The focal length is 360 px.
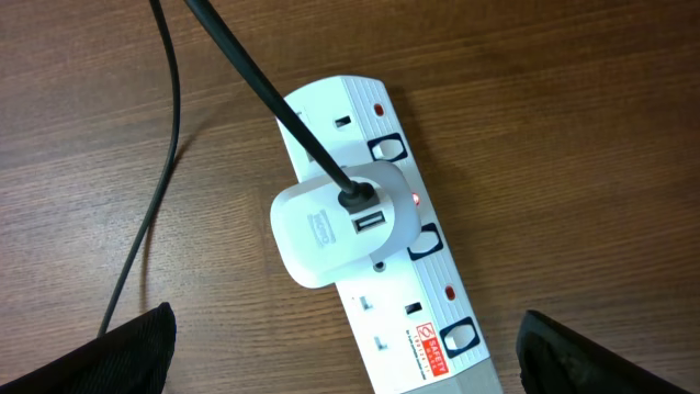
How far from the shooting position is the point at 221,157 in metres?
0.231

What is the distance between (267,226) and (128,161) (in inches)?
4.17

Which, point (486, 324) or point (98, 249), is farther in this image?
point (98, 249)

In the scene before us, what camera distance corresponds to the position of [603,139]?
0.210 meters

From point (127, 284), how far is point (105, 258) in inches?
0.93

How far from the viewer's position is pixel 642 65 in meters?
0.212

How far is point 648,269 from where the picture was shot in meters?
0.203

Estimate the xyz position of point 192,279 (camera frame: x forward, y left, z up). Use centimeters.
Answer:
(22.7, 10.1, -5.3)

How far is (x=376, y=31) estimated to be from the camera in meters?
0.227

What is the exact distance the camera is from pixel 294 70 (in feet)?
0.756

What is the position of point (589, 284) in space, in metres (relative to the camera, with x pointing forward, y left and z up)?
(0.205, -0.139, -0.051)

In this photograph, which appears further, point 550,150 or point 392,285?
point 550,150

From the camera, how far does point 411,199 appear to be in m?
0.165

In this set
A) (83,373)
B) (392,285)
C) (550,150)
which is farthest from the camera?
(550,150)

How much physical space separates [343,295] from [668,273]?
18.5 centimetres

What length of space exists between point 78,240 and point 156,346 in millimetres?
202

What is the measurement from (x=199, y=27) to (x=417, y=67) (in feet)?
0.489

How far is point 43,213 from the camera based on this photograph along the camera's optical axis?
24.0 cm

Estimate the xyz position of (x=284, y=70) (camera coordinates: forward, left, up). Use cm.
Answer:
(23.1, 4.3, 8.2)

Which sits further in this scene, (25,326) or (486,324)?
(25,326)

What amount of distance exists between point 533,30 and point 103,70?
11.25 inches

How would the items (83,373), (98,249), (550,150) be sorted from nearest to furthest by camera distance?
(83,373) → (550,150) → (98,249)

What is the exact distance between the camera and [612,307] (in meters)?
0.203
